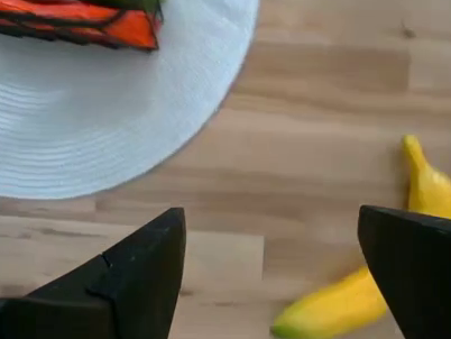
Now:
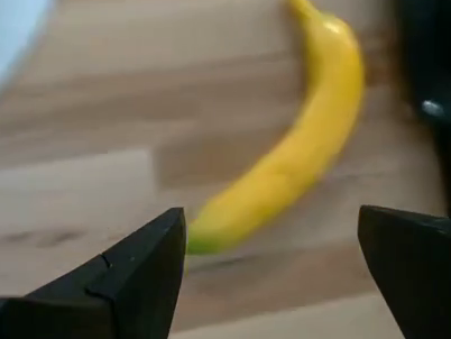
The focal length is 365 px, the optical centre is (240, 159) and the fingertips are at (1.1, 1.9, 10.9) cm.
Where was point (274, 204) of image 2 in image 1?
[359, 318]
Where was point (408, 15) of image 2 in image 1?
out of view
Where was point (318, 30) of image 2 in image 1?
[424, 176]
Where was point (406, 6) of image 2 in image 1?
out of view
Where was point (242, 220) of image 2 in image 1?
[330, 323]
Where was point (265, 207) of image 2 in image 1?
[352, 317]
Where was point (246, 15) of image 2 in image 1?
[366, 150]
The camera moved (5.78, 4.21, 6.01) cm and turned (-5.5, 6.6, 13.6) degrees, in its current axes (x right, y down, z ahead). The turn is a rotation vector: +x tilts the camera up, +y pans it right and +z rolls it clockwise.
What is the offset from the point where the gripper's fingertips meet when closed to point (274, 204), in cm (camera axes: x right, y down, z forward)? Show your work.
Match in image 1: (359, 318)
Lens distortion: small
With the camera's turn undone = (359, 318) rotated by (5.5, -6.6, -13.6) degrees = (339, 248)
Shift in x = 339 - 274 = 65 px
Pixels from centre = 339 - 240 = 99 px
Depth = (focal length * move right - pixels from centre * move ahead) / shift = (365 * 5.78 - 99 * 6.01) / 65 = (2109.7 - 594.99) / 65 = 1514.71 / 65 = 23.3 cm
Right of the camera = (x - centre x) * depth / focal length = (274 - 240) * 23.3 / 365 = 2.2 cm
Down from the camera = (y - centre y) * depth / focal length = (204 - 159) * 23.3 / 365 = 2.9 cm
Offset = (right, down, depth) - fingertips = (2.2, 2.9, 23.3) - (1.1, 1.9, 10.9) = (1.1, 1.0, 12.4) cm
Between the fingers? no
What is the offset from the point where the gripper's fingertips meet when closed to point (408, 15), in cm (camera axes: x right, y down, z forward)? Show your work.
Match in image 1: out of view, so can't triangulate
Estimated depth: about 24.0 cm
Right of the camera: about 11.2 cm
Down from the camera: about -9.6 cm
Offset = (right, down, depth) - fingertips = (11.2, -9.6, 24.0) - (1.1, 1.9, 10.9) = (10.1, -11.5, 13.1) cm
Between the fingers? no
